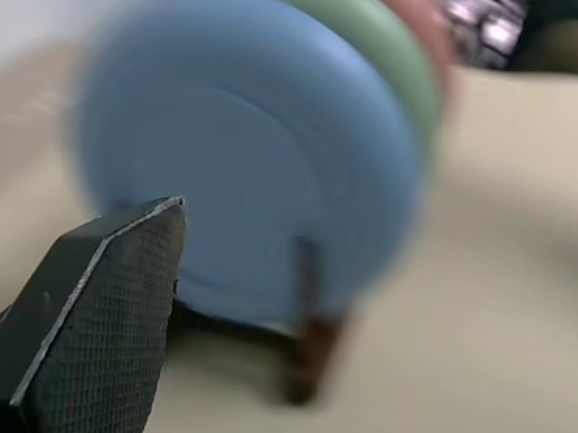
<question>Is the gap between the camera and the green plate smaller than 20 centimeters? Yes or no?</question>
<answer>no</answer>
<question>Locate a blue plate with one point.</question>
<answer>x=249, y=162</answer>
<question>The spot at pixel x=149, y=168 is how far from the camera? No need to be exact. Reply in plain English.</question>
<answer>Maybe 30 centimeters.</answer>
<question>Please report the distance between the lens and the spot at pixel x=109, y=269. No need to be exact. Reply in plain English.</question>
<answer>I'd estimate 8 centimeters.</answer>
